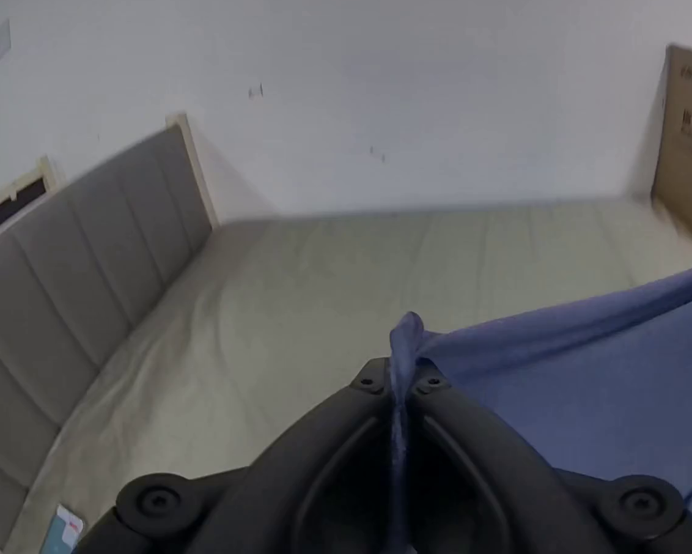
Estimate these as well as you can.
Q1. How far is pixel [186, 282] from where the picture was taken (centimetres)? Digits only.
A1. 88.8

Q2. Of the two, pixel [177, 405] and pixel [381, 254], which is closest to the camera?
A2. pixel [177, 405]

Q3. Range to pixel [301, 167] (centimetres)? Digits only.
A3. 101.1

